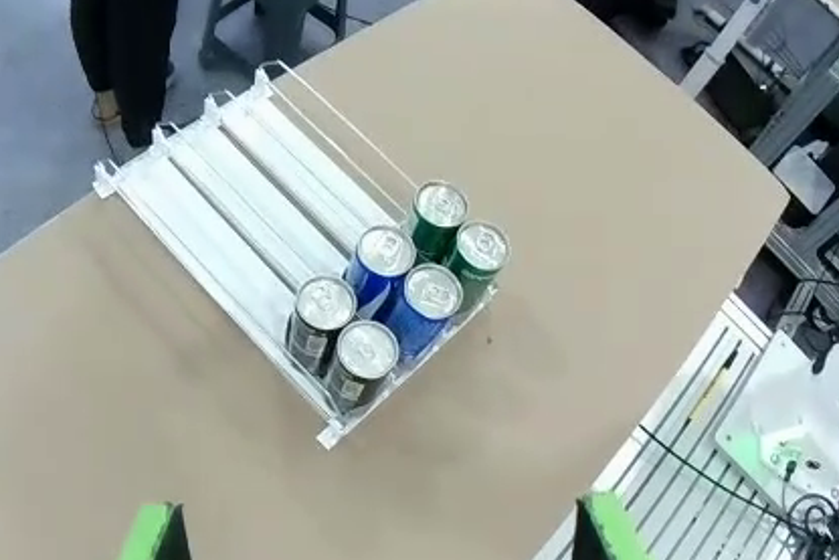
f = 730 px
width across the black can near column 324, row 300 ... 4 cm
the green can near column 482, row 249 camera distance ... 65 cm
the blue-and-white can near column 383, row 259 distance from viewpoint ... 62 cm
